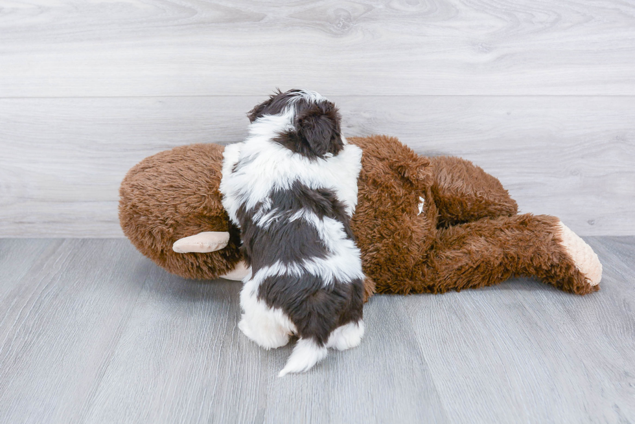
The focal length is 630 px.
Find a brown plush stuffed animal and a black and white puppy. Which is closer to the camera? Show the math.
Brown plush stuffed animal: pixel (388, 223), depth: about 82.7 cm
Black and white puppy: pixel (296, 227), depth: about 72.7 cm
Comparison: 72.7 < 82.7
Closer: black and white puppy
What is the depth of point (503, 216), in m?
0.893
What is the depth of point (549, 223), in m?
0.860
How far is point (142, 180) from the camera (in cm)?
83.2
